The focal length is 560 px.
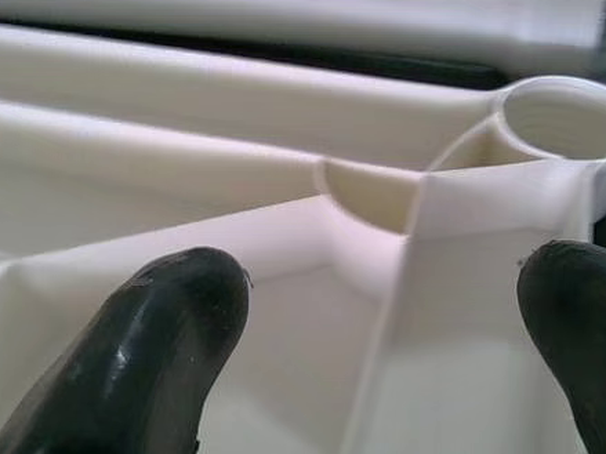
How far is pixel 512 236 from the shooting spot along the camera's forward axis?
211mm

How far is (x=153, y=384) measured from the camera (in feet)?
0.21

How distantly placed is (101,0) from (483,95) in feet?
0.79

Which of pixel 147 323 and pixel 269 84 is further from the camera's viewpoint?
pixel 269 84

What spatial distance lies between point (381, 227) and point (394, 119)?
5.4cm

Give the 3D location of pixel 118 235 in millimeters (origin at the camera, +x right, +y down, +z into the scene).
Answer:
(-75, 3, 234)

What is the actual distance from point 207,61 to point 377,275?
13.2cm

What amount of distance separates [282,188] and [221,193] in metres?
0.03

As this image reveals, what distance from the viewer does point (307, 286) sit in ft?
0.70

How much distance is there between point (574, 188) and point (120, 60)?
212mm

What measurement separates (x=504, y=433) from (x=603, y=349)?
107 mm

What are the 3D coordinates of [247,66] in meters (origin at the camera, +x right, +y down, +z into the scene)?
(-0.025, -0.072, 0.258)

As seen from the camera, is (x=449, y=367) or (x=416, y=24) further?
(x=416, y=24)

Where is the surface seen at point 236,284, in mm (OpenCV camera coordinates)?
(-11, 10, 96)

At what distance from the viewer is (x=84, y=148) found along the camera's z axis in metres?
0.26

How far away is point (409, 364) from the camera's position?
187mm

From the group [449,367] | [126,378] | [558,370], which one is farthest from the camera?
[449,367]

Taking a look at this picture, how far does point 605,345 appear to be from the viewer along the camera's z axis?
0.07 metres

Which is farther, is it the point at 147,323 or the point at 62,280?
the point at 62,280

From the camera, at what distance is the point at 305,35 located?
1.034 feet

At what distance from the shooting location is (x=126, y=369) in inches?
2.48

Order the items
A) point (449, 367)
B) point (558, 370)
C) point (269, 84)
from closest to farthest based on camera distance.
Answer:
point (558, 370) < point (449, 367) < point (269, 84)

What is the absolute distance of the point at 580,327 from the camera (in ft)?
0.26
